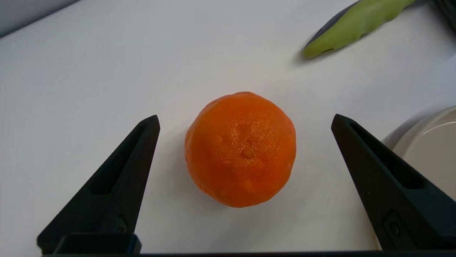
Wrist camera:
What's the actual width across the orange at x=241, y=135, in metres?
0.06 m
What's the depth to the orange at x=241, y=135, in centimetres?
12 cm
